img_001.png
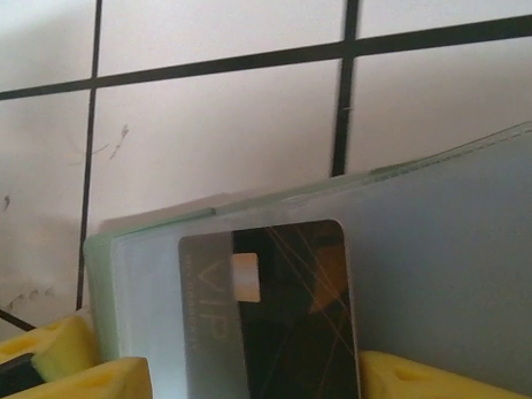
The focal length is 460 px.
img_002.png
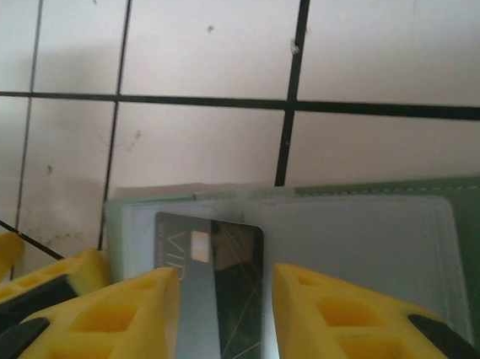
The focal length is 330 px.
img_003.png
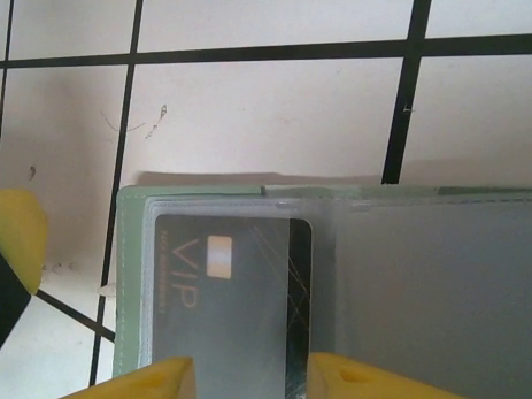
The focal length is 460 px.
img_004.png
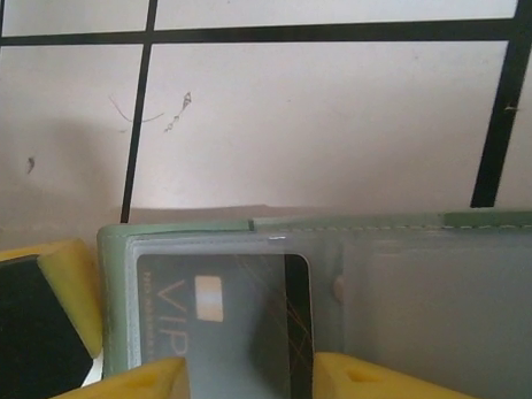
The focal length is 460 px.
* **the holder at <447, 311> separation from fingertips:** 41 mm
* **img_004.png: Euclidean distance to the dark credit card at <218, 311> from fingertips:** 25 mm
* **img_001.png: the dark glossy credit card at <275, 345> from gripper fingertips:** 9 mm
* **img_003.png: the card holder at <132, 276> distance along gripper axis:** 59 mm
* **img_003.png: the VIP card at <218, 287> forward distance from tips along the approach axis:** 36 mm
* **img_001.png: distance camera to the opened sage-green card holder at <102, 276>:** 153 mm
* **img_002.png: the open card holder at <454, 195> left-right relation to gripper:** Right
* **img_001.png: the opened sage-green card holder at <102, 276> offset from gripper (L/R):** Left 49 mm
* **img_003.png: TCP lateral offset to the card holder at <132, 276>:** Left 39 mm
